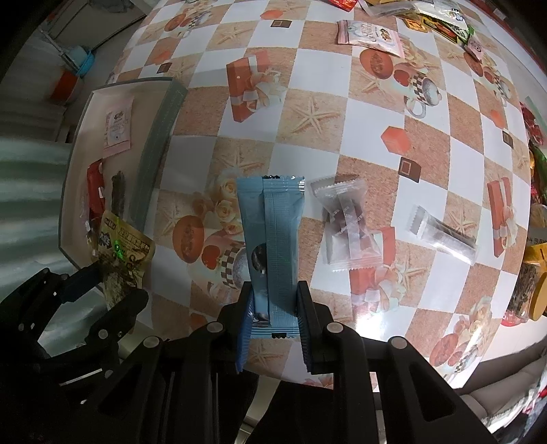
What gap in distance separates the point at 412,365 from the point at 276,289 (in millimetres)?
72

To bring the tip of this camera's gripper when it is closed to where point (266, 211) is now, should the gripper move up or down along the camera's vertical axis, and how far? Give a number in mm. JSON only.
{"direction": "up", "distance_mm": 45}

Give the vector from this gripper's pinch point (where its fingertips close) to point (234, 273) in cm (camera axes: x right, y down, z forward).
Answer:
(-3.7, 0.4, 5.9)

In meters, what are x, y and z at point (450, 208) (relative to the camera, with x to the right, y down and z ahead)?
(0.165, -0.020, 0.146)

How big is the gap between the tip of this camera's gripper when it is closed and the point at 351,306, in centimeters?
8.7

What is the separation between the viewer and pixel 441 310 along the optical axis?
0.491 feet

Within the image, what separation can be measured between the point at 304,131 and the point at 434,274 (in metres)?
0.176

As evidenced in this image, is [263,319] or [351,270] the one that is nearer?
[263,319]

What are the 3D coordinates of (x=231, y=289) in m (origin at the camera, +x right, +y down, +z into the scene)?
(-0.040, 0.056, 0.190)

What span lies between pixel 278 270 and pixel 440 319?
18.8 centimetres

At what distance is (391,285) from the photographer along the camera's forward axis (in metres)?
0.163

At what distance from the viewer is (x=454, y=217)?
14.5 cm

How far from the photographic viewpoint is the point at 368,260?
16.6 cm

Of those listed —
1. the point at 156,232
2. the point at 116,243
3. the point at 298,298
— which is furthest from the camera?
the point at 156,232

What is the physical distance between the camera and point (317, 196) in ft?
0.551

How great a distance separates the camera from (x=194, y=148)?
0.616 ft

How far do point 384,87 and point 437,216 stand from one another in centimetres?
13.1

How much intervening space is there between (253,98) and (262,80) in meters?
0.023

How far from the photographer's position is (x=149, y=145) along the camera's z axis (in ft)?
0.546

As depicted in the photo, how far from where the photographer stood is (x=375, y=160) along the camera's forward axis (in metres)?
0.159

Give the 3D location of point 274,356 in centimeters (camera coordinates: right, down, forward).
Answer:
(0.1, 13.0, 18.9)

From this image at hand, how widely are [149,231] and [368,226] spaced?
22.0 centimetres

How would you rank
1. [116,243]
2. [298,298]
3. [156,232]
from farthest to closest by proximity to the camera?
1. [156,232]
2. [116,243]
3. [298,298]

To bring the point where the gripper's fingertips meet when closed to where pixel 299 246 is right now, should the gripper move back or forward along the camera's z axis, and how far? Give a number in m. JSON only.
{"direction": "forward", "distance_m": 0.046}

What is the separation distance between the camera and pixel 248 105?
0.175 meters
